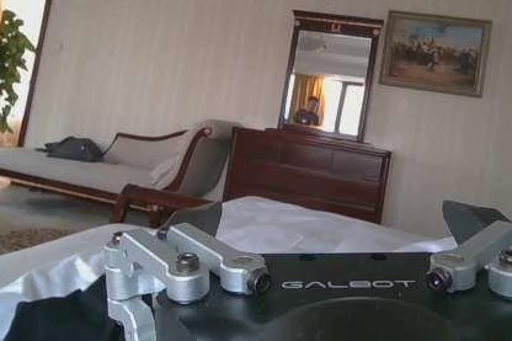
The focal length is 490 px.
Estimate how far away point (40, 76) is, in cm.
418.2
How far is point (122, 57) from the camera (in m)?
4.079
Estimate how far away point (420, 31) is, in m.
3.682
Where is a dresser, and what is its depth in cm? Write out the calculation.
Position in the image: (287, 166)
Endpoints: (228, 161), (385, 184)
Size in the image = √((385 − 228)² + (184 − 161)²) = 159 px
Physical size ≈ 109.8 cm
Distance from the camera = focal length × physical size / size in the image = 490 × 109.8 / 159 = 338.4 cm
